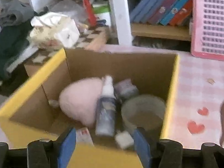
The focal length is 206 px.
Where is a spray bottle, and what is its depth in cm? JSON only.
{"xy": [106, 112], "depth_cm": 35.6}
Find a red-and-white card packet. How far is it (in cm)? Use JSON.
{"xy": [84, 136], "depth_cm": 35.9}
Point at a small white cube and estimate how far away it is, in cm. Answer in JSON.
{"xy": [124, 138], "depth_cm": 32.6}
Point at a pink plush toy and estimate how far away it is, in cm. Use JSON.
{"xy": [80, 100], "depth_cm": 36.7}
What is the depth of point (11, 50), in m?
0.599
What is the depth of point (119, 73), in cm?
40.7
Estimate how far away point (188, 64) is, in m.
0.520
